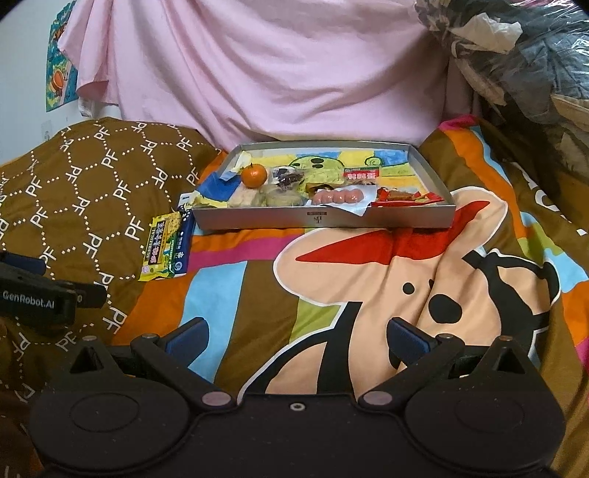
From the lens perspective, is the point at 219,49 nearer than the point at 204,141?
Yes

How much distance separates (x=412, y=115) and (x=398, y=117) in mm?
25

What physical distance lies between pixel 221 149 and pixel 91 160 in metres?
0.230

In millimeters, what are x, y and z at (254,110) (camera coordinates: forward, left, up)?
(394, 68, 228)

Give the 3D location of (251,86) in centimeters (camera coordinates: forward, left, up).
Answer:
(38.0, 7.4, 26.9)

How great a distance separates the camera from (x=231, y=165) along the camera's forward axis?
415 millimetres

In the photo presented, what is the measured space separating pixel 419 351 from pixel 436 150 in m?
0.299

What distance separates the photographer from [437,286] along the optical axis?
0.210m

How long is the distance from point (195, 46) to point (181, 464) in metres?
0.538

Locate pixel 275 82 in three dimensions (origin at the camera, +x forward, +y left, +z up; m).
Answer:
(0.371, 0.034, 0.268)

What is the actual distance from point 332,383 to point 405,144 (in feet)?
1.116

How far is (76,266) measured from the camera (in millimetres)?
287

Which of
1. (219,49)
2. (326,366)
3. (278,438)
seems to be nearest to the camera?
(278,438)

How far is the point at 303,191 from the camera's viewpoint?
33.3 cm

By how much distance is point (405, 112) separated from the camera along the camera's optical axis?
361mm

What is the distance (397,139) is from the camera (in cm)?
37.2

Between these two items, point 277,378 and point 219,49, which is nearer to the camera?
point 277,378

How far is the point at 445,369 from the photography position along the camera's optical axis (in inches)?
2.65

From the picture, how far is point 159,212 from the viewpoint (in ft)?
1.242

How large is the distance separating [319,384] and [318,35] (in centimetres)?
46.3

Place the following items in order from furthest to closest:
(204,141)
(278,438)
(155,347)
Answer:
(204,141) → (155,347) → (278,438)

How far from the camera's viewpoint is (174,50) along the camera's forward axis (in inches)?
13.91

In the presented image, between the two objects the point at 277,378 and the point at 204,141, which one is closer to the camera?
the point at 277,378
